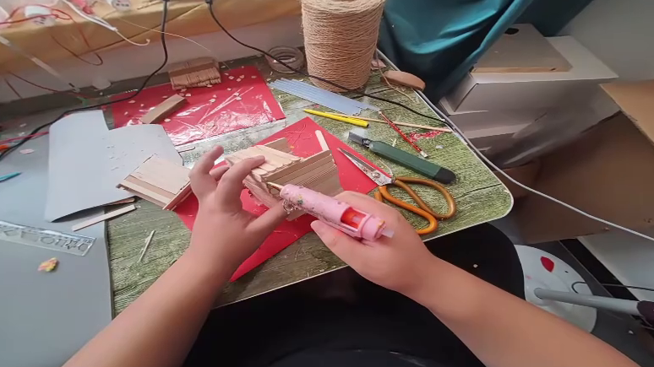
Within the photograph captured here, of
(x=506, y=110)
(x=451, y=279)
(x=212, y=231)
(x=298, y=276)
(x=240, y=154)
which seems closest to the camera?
(x=451, y=279)

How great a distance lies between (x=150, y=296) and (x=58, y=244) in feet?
0.790

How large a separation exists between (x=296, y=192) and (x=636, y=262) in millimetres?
1141

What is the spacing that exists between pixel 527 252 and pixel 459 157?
0.874 metres

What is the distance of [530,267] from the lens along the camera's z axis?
100.0 centimetres

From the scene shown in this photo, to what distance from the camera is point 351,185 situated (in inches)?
16.66

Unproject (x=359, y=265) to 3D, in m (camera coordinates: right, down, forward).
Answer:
(0.028, 0.093, 0.242)

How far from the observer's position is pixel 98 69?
0.512m

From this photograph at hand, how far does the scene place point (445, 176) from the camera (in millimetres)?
418

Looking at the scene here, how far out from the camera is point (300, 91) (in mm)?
508

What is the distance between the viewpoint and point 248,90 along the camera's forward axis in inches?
20.18

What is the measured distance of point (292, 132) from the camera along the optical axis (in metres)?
0.465

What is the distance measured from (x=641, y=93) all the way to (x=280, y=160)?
85.9cm

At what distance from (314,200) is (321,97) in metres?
0.358

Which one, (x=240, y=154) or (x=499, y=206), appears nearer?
(x=240, y=154)

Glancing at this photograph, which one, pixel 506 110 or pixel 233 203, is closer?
pixel 233 203

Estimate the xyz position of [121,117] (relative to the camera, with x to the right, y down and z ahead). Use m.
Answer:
(-0.386, -0.165, 0.484)

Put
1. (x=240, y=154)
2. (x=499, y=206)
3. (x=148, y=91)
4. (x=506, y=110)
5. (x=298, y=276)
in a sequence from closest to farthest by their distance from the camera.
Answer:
(x=240, y=154) → (x=298, y=276) → (x=499, y=206) → (x=148, y=91) → (x=506, y=110)

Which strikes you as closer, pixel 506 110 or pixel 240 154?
pixel 240 154

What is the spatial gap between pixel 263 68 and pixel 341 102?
20.9 centimetres

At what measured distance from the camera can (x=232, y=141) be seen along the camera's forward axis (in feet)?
1.495

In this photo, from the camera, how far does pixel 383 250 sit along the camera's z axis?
0.238 meters

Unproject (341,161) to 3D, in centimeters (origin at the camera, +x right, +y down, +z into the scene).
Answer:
(2.3, -4.9, 43.3)
